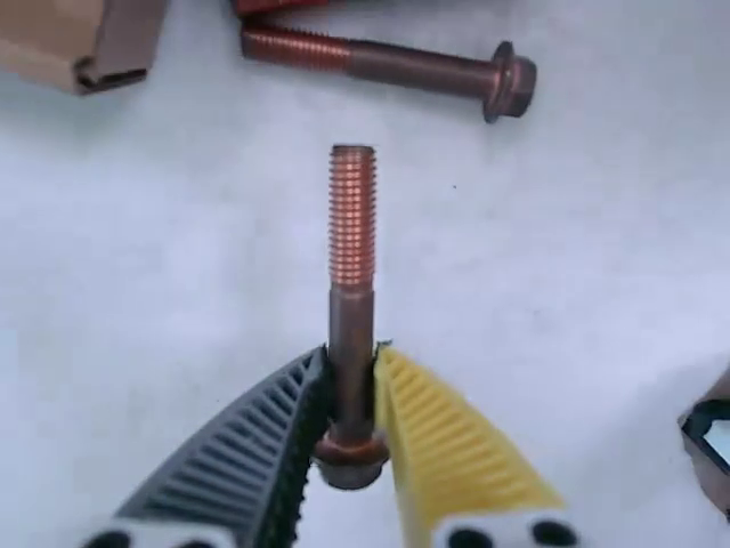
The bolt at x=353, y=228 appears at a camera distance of 11.9 cm.
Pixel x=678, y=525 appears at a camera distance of 25.8 cm.
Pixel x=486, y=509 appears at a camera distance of 8.4 cm.
